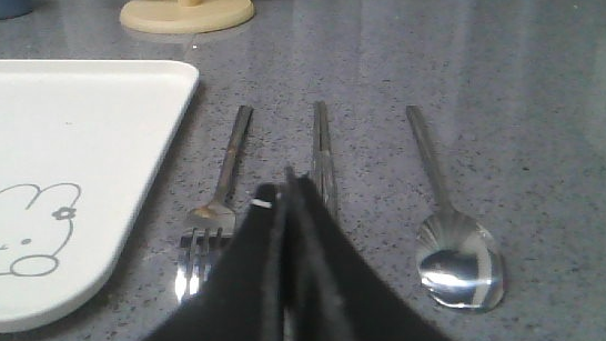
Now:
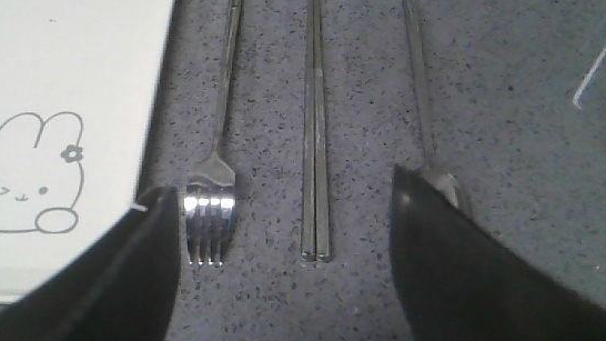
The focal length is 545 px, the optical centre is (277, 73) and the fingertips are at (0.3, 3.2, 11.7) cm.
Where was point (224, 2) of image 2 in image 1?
[234, 113]
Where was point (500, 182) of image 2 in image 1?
[530, 239]
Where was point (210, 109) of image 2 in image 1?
[213, 182]
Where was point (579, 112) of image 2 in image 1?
[603, 186]
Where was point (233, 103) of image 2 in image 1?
[238, 178]
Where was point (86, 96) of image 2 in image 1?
[88, 172]
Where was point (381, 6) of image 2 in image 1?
[385, 114]
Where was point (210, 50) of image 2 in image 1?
[218, 143]
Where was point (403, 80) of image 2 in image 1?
[413, 163]
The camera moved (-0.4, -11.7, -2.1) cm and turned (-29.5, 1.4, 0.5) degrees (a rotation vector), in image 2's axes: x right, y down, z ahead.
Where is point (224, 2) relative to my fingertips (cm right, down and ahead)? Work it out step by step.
In image 1: (234, 113)
Lens distortion: small
Without the rotation = (234, 113) rotated by (29.5, -1.4, -0.5) degrees = (214, -184)
Shift in y = -184 - 2 = -186 px
Pixels from centre = -184 - 73 = -257 px
Depth = (focal length · move down - pixels from centre · move ahead) / shift = (545 · (-11.7) - (-257) · (-2.1)) / (-186) = (-6376.5 - 539.7) / (-186) = -6916.2 / (-186) = 37.2 cm
Right of the camera = (x - centre x) · depth / focal length = (224 - 277) · 37.2 / 545 = -3.6 cm
Down from the camera = (y - centre y) · depth / focal length = (2 - 73) · 37.2 / 545 = -4.8 cm
From the fingertips = (right, down, depth) - fingertips = (-3.6, -4.8, 37.2) - (0.3, 3.2, 11.7) = (-3.9, -8.0, 25.5) cm
Between the fingers? no
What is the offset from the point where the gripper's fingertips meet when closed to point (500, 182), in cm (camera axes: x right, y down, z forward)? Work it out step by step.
In image 1: (530, 239)
Lens distortion: small
Without the rotation = (530, 239) rotated by (29.5, -1.4, -0.5) degrees = (509, -51)
Shift in y = -51 - 182 = -233 px
Pixels from centre = -51 - 73 = -124 px
Depth = (focal length · move down - pixels from centre · move ahead) / shift = (545 · (-11.7) - (-124) · (-2.1)) / (-233) = (-6376.5 - 260.4) / (-233) = -6636.9 / (-233) = 28.5 cm
Right of the camera ≈ 11.5 cm
Down from the camera ≈ 5.6 cm
From the fingertips = (right, down, depth) - fingertips = (11.5, 5.6, 28.5) - (0.3, 3.2, 11.7) = (11.2, 2.4, 16.8) cm
Between the fingers? no
